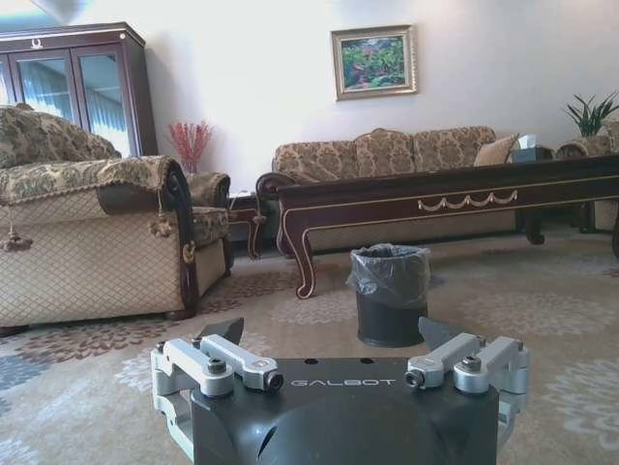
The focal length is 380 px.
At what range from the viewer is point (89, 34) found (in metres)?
3.150

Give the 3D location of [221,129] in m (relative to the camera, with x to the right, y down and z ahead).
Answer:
(-0.868, -1.059, 3.692)

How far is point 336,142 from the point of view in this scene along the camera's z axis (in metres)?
3.490

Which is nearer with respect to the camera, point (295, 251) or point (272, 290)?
point (295, 251)

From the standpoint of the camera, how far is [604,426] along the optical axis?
0.662 meters

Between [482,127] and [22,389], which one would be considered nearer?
[22,389]

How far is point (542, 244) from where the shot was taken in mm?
2410

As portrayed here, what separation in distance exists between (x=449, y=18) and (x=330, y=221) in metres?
3.074

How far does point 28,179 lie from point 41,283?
0.419 metres

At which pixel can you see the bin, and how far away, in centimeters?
[389, 295], 107.6 centimeters

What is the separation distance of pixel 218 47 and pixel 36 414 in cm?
352.1

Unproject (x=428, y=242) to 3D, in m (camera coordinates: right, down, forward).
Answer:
(0.877, 0.030, 2.850)

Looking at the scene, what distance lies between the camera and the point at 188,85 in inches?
143.46

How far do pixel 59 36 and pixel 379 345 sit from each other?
3661mm

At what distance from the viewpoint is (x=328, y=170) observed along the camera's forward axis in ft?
10.169

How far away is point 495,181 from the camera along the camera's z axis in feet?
5.510

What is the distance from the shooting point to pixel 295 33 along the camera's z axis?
361.6cm

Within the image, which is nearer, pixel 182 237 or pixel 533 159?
pixel 182 237
